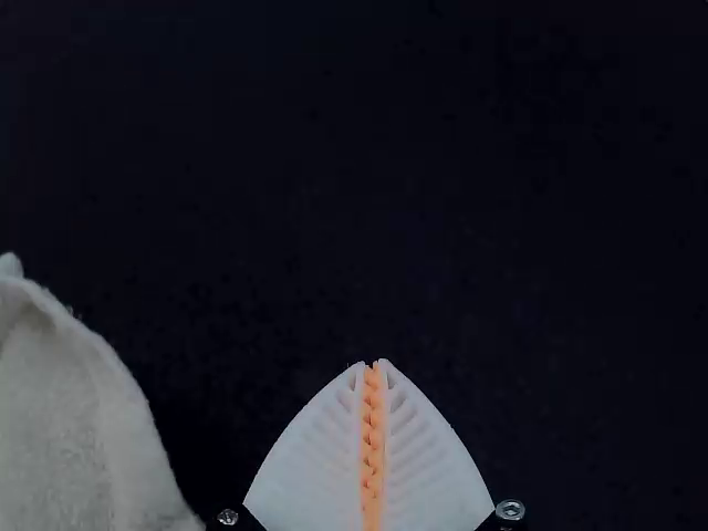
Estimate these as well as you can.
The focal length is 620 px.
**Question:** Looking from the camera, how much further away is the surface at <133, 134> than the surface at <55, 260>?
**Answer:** 3.7 cm more distance.

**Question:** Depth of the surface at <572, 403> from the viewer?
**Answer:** The depth is 22.9 cm.

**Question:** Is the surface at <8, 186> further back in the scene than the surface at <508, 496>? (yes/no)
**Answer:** Yes

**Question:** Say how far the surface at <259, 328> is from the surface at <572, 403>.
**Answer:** They're about 12.8 cm apart.

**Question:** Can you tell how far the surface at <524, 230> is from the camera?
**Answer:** It's 26.7 cm away.

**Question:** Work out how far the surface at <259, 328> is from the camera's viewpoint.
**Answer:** 23.5 cm or so.

